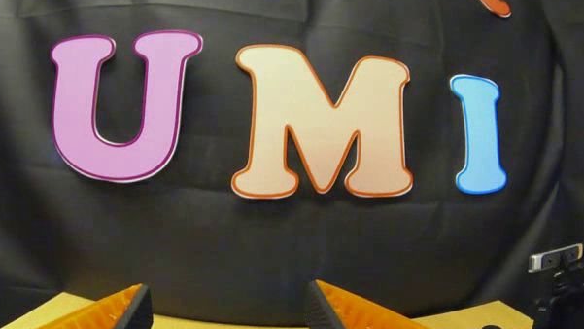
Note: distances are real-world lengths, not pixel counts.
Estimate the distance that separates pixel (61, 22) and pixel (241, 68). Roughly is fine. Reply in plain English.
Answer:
I get 41 centimetres.
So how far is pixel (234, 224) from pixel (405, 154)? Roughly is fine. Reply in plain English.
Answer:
It comes to 34 centimetres.
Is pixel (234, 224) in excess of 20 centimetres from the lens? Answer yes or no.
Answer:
Yes.
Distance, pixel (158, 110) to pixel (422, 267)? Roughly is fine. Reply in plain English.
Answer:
It's about 60 centimetres.
